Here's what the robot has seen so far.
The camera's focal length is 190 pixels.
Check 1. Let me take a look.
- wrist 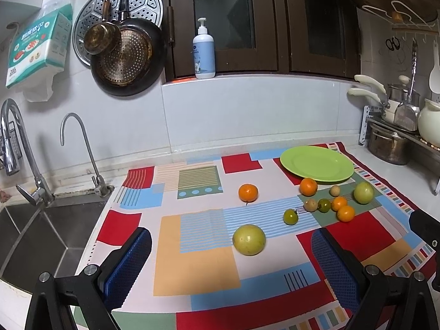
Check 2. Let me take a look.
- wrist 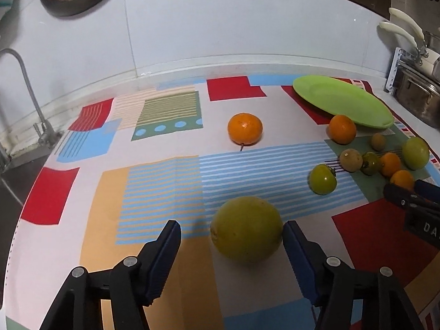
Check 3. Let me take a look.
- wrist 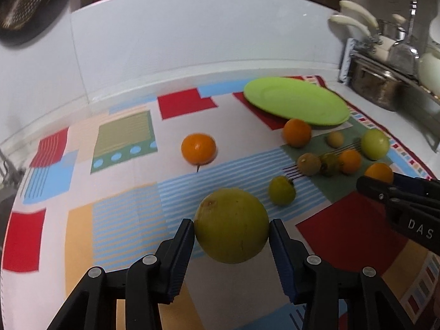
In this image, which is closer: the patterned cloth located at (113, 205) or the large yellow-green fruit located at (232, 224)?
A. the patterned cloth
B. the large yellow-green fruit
B. the large yellow-green fruit
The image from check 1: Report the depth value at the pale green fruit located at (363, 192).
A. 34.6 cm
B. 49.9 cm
A. 34.6 cm
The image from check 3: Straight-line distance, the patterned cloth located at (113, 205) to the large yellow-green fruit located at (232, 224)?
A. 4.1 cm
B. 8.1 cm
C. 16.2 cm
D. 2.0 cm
C. 16.2 cm
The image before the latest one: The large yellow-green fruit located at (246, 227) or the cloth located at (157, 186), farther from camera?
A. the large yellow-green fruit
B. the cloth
B. the cloth
